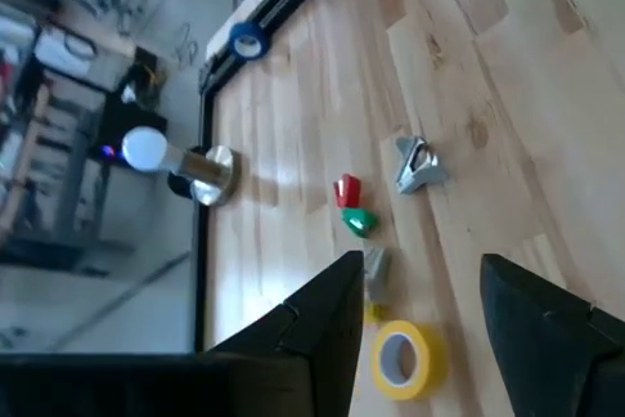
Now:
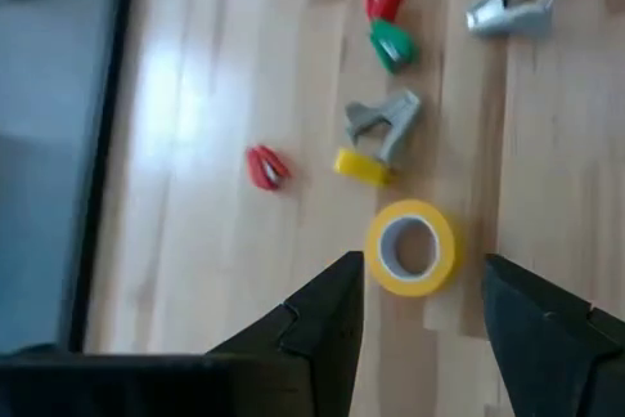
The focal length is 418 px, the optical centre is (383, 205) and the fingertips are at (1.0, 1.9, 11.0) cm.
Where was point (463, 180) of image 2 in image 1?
[429, 298]
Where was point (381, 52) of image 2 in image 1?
[351, 226]
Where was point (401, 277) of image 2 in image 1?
[396, 384]
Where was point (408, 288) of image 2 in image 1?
[402, 393]
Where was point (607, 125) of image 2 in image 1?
[503, 219]
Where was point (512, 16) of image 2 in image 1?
[416, 175]
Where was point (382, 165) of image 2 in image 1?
[369, 304]
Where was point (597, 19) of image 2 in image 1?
[471, 155]
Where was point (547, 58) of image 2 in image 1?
[452, 192]
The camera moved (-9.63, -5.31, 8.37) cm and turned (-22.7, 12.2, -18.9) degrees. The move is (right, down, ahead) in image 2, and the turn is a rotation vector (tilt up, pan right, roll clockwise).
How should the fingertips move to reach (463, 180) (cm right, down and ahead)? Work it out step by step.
Match in image 1: (429, 298)
Lens distortion: small
Corrected for the turn = (429, 298) rotated by (22.7, -12.2, 18.9) degrees = (335, 128)
Disparity in x = 335 - 463 = -128 px
Pixels from centre = 335 - 383 = -48 px
Depth = (focal length * move right - pixels from centre * move ahead) / disparity = (418 * (-9.63) - (-48) * 8.37) / (-128) = (-4025.34 - (-401.76)) / (-128) = -3623.58 / (-128) = 28.3 cm
Right of the camera = (x - centre x) * depth / focal length = (463 - 383) * 28.3 / 418 = 5.4 cm
Down from the camera = (y - centre y) * depth / focal length = (180 - 205) * 28.3 / 418 = -1.7 cm
Offset = (right, down, depth) - fingertips = (5.4, -1.7, 28.3) - (1.0, 1.9, 11.0) = (4.4, -3.6, 17.3) cm
Would closing now pinch that exact spot? no
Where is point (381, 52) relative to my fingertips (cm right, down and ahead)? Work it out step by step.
Match in image 1: (351, 226)
Lens distortion: small
Corrected for the turn = (351, 226) rotated by (22.7, -12.2, 18.9) degrees = (277, 25)
Disparity in x = 277 - 381 = -104 px
Pixels from centre = 277 - 383 = -106 px
Depth = (focal length * move right - pixels from centre * move ahead) / disparity = (418 * (-9.63) - (-106) * 8.37) / (-104) = (-4025.34 - (-887.22)) / (-104) = -3138.12 / (-104) = 30.2 cm
Right of the camera: about -0.1 cm
Down from the camera: about -11.2 cm
Offset = (right, down, depth) - fingertips = (-0.1, -11.2, 30.2) - (1.0, 1.9, 11.0) = (-1.1, -13.1, 19.2) cm
Would closing now pinch that exact spot? no
